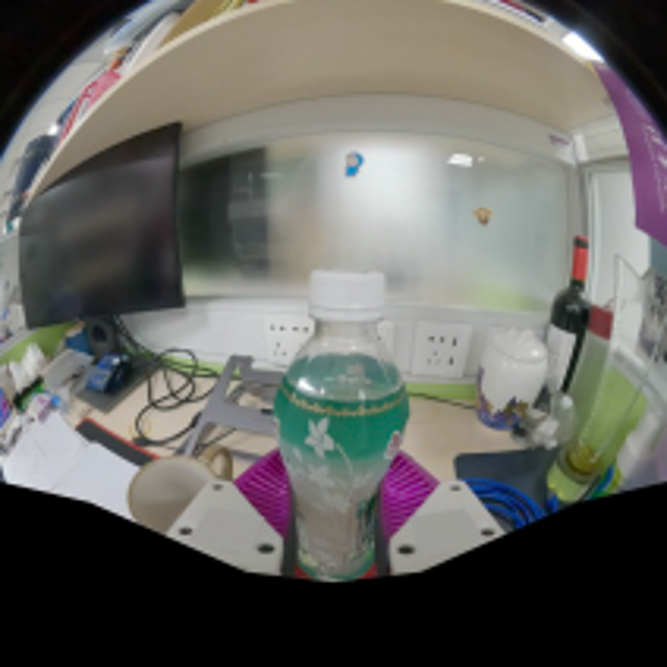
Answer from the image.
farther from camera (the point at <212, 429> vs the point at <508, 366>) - the point at <212, 429>
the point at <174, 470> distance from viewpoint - 18.9 centimetres
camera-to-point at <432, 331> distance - 37.2 centimetres
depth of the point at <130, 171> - 28.7 centimetres
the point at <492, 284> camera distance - 36.2 centimetres
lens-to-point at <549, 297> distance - 34.4 centimetres
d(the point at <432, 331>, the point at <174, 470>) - 35.6 centimetres
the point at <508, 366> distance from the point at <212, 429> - 38.8 centimetres
